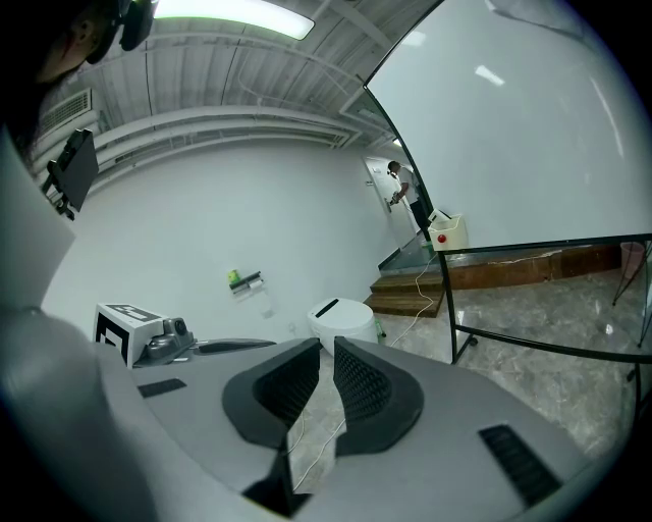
Input: How far is the thin slit at pixel (326,307) from where the picture was taken? Reply in plain English.
Output: The camera sees the thin slit at pixel (326,307) at a depth of 5 feet.
Input: Say the depth of the spot at pixel (212,202). Reply in plain English.
Output: The distance from the camera to the spot at pixel (212,202) is 4 feet.
Input: Please report the distance between the lens and the spot at pixel (383,230). Reply in plain English.
Output: The depth of the spot at pixel (383,230) is 9 feet.
